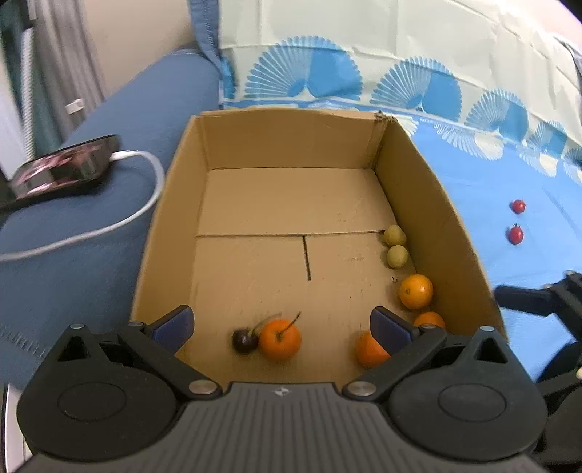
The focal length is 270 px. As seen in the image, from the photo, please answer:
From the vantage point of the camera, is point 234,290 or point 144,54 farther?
point 144,54

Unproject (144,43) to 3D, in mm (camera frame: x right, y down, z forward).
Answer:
(-439, -627, 589)

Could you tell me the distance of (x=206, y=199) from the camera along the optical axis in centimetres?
36.5

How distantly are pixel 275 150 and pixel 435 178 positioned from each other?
0.229 m

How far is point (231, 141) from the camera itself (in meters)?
0.366

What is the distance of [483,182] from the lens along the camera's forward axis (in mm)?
457

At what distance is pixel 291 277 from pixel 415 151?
218 mm

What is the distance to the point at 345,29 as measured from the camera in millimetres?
451

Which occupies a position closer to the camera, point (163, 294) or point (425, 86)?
point (163, 294)

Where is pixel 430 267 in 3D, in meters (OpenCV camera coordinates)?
(0.165, 0.027, 0.274)

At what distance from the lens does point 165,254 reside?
22.7 cm

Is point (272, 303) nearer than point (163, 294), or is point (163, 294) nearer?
point (163, 294)

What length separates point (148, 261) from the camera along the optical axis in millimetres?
192

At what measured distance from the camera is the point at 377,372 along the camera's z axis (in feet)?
0.215

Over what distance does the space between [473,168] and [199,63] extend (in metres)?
0.637

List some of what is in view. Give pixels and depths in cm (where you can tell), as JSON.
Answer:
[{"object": "white charging cable", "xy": [115, 226]}, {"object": "blue upholstered sofa", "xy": [72, 291], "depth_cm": 15.7}, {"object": "phone", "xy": [66, 169], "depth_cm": 19.4}]

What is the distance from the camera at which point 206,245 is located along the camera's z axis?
324 millimetres

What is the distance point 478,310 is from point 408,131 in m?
0.477
